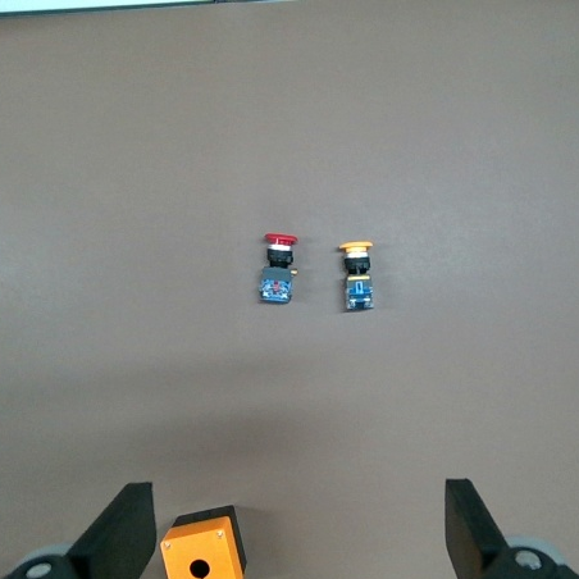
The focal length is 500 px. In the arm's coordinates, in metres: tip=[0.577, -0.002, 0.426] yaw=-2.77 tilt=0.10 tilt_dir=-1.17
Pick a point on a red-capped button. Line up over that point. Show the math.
Red-capped button: at (277, 269)
Going straight down, the gripper lands at: (321, 354)
Error right in the picture ≈ -0.048 m
Error up in the picture ≈ 0.100 m
Picture right, in the arm's axes = (cos(yaw), sin(yaw)) = (cos(-2.77), sin(-2.77)) = (-0.932, -0.363)
Picture up, in the arm's axes = (-sin(yaw), cos(yaw)) = (0.363, -0.932)
Move = error right * picture right + error up * picture up = -0.048 * (-0.932, -0.363) + 0.100 * (0.363, -0.932) = (0.081, -0.076) m
Target = tip + move = (0.577, -0.002) + (0.081, -0.076) = (0.658, -0.078) m
Distance to move = sqrt(0.081^2 + (-0.076)^2) = 0.111 m
Lined up before moving (within 0.02 m)? 0.111 >= 0.02, so no
